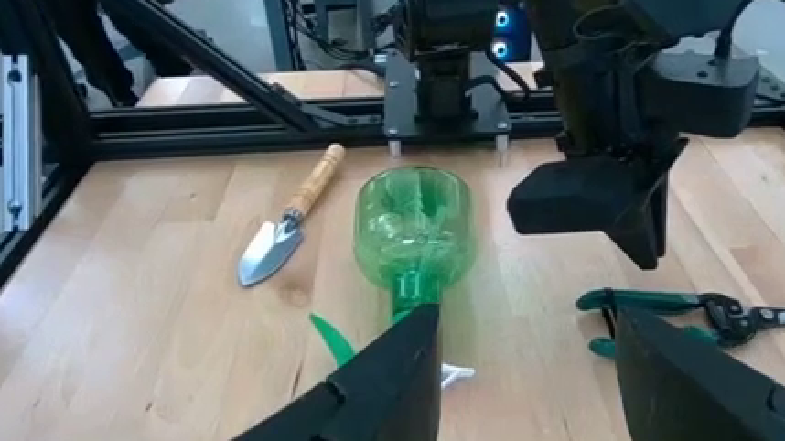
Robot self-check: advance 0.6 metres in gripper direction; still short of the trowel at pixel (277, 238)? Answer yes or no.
No.
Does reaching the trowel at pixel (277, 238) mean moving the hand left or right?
Left.
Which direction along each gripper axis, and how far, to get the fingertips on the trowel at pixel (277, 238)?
0.173 metres left / 0.116 metres down / 0.346 metres forward.
